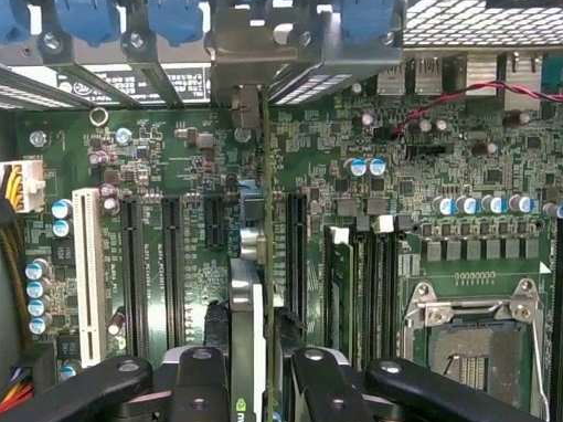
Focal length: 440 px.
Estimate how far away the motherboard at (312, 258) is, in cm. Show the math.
Actual size ≈ 27.2 cm
Endpoints: (31, 280), (559, 239)
Size in the image = √((559 - 31)² + (280 - 239)²) = 530 px
Distance from the camera = focal length · actual size / size in the image = 440 · 27.2 / 530 = 22.6 cm
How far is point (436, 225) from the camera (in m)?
0.223
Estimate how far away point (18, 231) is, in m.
0.211
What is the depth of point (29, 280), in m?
0.213
